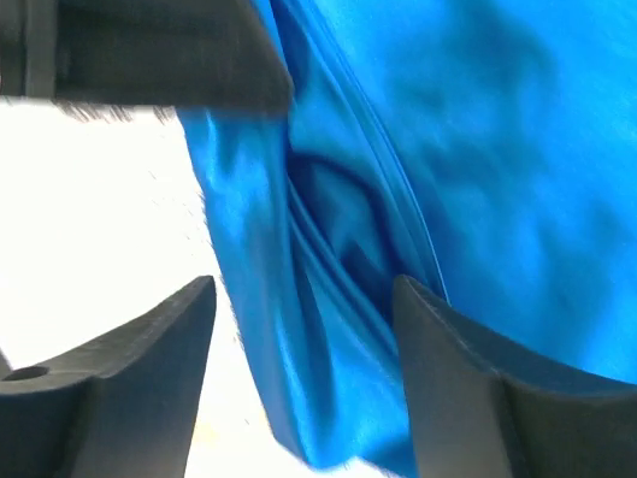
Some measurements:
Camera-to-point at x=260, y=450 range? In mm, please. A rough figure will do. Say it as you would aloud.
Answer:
Two hundred twenty-nine millimetres.
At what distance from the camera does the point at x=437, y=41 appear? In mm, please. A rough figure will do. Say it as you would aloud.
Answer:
One hundred forty millimetres.
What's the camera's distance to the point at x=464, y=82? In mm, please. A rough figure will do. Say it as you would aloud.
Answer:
One hundred forty-one millimetres.
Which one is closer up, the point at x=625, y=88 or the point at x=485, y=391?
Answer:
The point at x=485, y=391.
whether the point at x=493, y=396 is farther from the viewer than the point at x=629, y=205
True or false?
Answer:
False.
